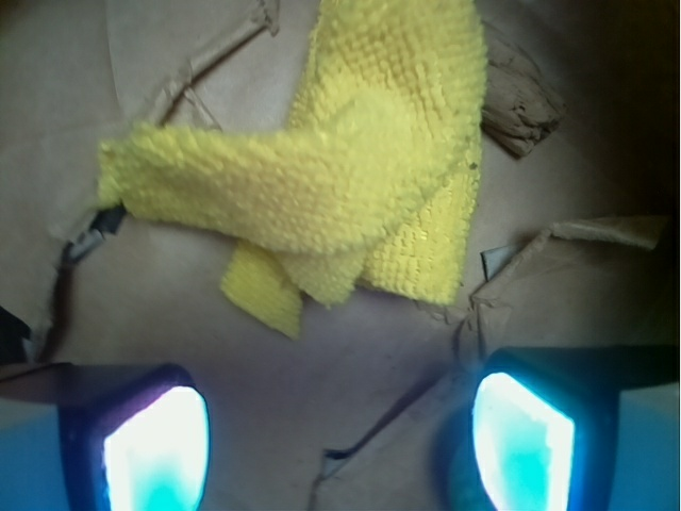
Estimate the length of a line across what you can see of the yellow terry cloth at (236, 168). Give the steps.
True size ≈ 8.7 cm
Edges: (102, 168), (478, 168)
Size in pixels = 478 - 102 = 376 px
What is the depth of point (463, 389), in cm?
10.5
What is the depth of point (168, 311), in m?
0.101
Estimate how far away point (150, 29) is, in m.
0.094
